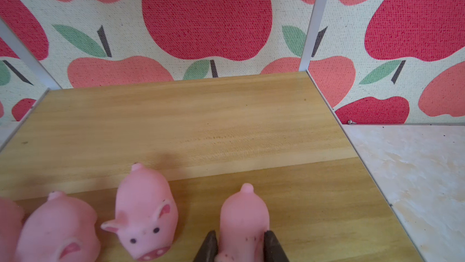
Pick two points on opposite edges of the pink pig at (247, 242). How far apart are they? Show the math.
Real span ≈ 2.0 cm
Edge pixels: (219, 241), (263, 244)
Span in pixels = √((263 − 219)² + (244 − 241)²) = 44 px
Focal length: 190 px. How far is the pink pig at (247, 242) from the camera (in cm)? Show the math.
Distance from the camera = focal length × real span / span in pixels = 190 × 2.0 / 44 = 8.6 cm
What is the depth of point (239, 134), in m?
0.17
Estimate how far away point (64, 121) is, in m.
0.17
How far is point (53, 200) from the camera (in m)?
0.10
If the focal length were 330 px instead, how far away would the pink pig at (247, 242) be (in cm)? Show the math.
Distance from the camera = focal length × real span / span in pixels = 330 × 2.0 / 44 = 15.0 cm
